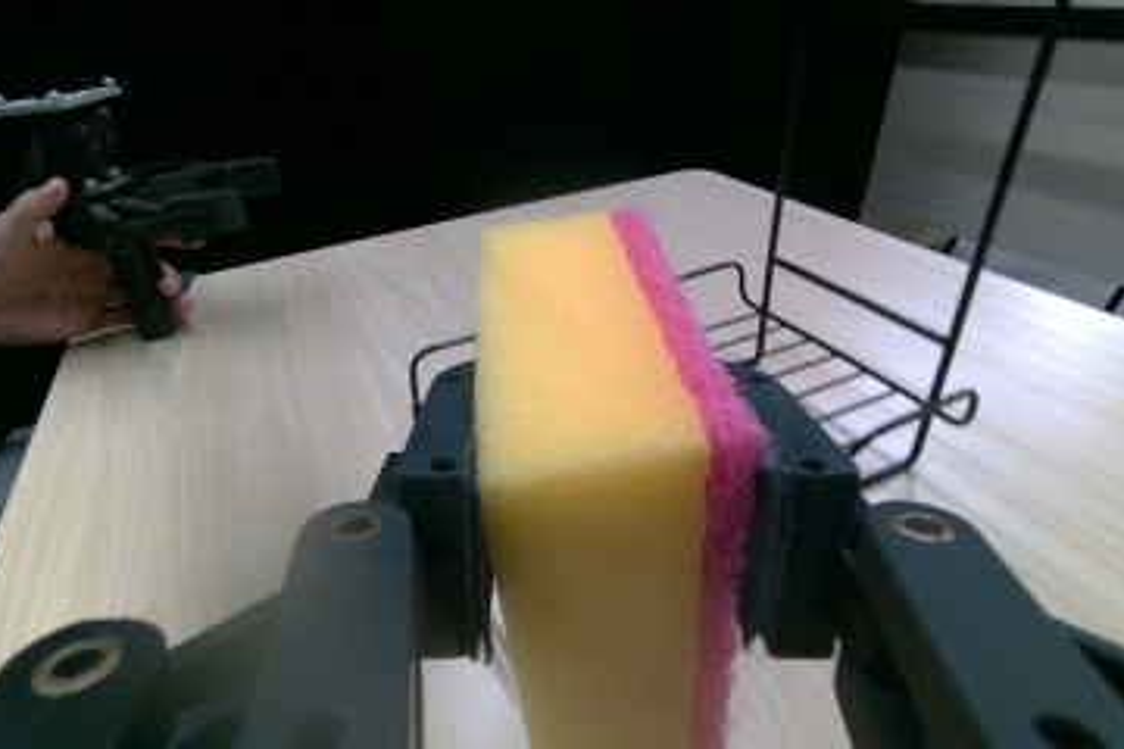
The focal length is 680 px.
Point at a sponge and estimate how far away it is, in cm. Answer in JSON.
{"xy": [619, 432], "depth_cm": 7.6}
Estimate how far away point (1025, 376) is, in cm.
35.1
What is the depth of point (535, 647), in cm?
8.6
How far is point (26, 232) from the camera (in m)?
0.41
